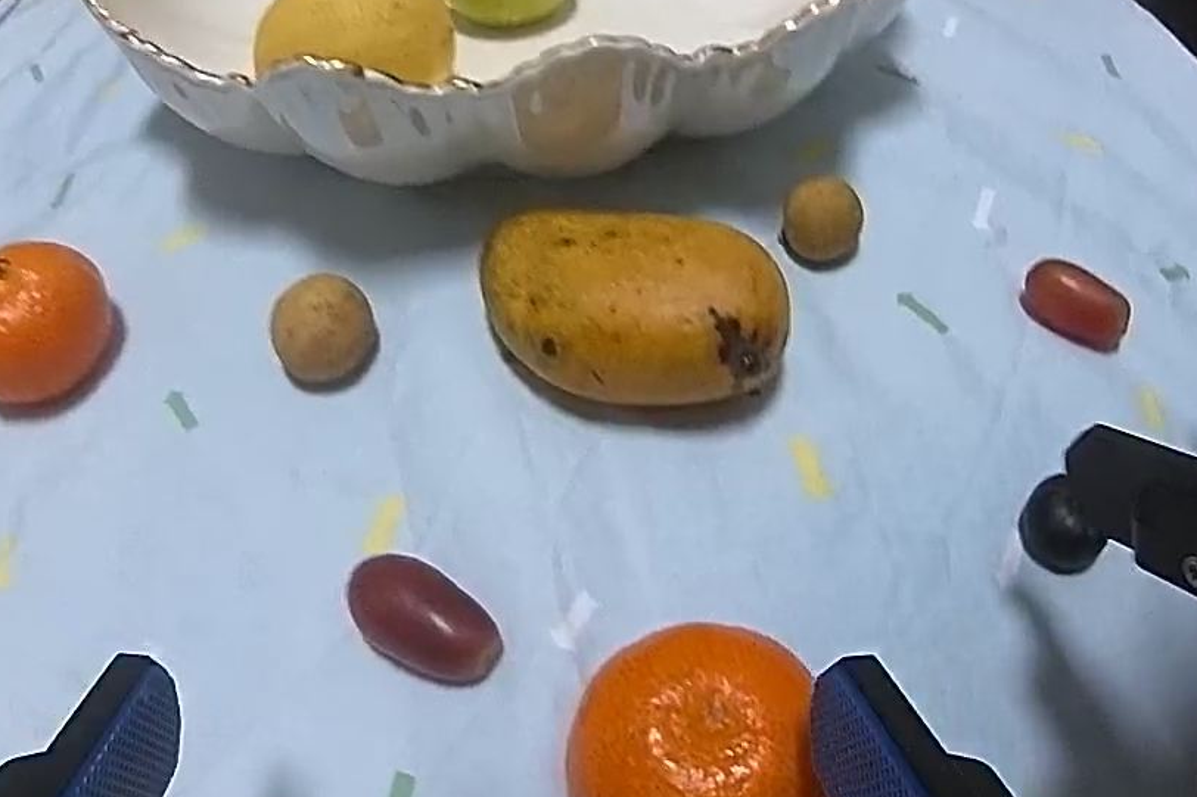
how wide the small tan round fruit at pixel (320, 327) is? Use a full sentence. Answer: Edge to edge, the small tan round fruit at pixel (320, 327) spans 25 millimetres.
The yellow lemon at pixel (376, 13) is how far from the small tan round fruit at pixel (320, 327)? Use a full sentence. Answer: Measured point to point, the small tan round fruit at pixel (320, 327) and the yellow lemon at pixel (376, 13) are 94 millimetres apart.
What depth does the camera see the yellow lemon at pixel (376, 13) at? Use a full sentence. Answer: From the viewpoint of this photo, the yellow lemon at pixel (376, 13) is 232 millimetres away.
